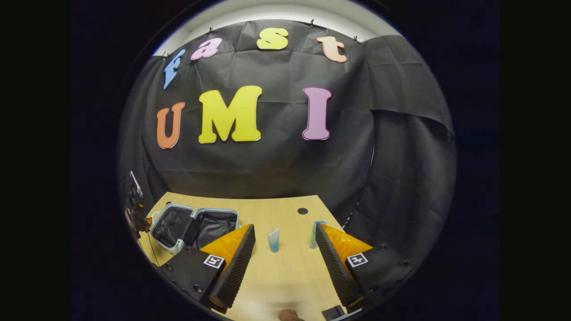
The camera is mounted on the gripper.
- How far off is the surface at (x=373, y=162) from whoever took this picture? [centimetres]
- I'd estimate 81.4 centimetres.
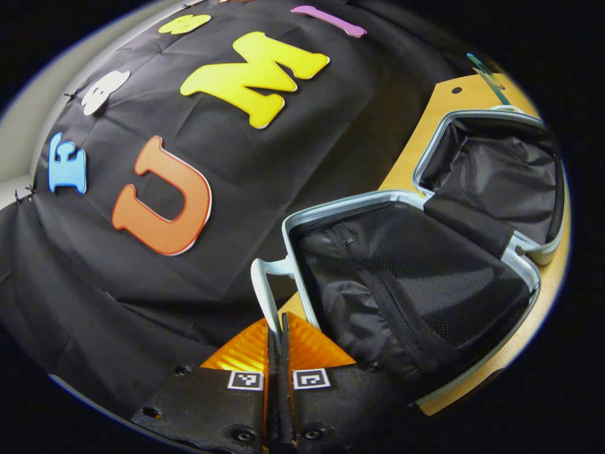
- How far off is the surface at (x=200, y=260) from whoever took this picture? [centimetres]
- I'd estimate 45.5 centimetres.
